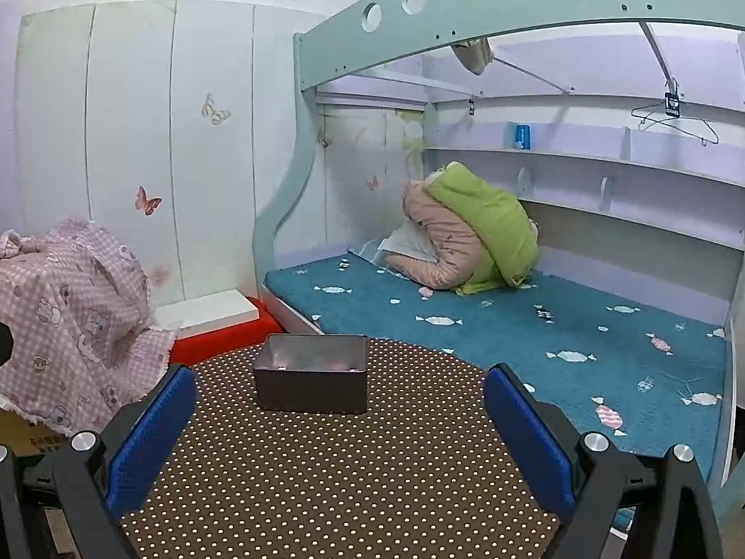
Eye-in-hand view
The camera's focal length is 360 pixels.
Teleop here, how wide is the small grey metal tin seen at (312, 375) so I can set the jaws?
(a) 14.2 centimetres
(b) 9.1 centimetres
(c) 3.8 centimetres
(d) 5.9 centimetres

a

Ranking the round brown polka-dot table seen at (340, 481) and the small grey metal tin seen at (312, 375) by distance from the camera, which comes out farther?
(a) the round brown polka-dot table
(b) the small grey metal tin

b

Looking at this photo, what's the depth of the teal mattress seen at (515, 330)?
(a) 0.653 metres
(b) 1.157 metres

b

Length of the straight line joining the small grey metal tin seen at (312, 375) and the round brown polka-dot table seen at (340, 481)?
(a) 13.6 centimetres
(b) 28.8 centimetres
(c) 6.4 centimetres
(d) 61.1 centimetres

a

